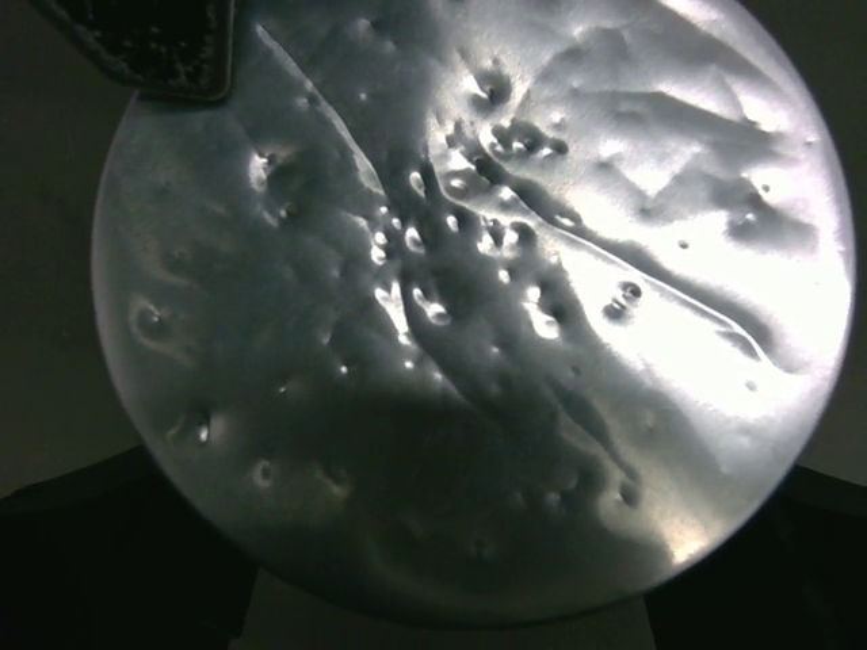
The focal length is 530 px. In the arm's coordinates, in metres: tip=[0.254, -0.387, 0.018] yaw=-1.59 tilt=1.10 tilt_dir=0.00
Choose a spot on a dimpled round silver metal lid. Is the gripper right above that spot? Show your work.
Dimpled round silver metal lid: at (474, 305)
Spot straight below the gripper: (443, 393)
Error right in the image ~ 0.008 m
Error up in the image ~ 0.000 m
Image right, in the arm's axes = (cos(yaw), sin(yaw)) = (cos(-1.59), sin(-1.59)) = (-0.019, -1.000)
Image up, in the arm's axes = (-sin(yaw), cos(yaw)) = (1.000, -0.019)
Move = error right * image right + error up * image up = 0.008 * (-0.019, -1.000) + 0.000 * (1.000, -0.019) = (0.000, -0.008) m
Goal = tip + move = (0.254, -0.387) + (0.000, -0.008) = (0.254, -0.395) m
Length of the move = sqrt(0.000**2 + (-0.008)**2) = 0.008 m
Lined up (within 0.02 m)? 0.008 < 0.02, so yes
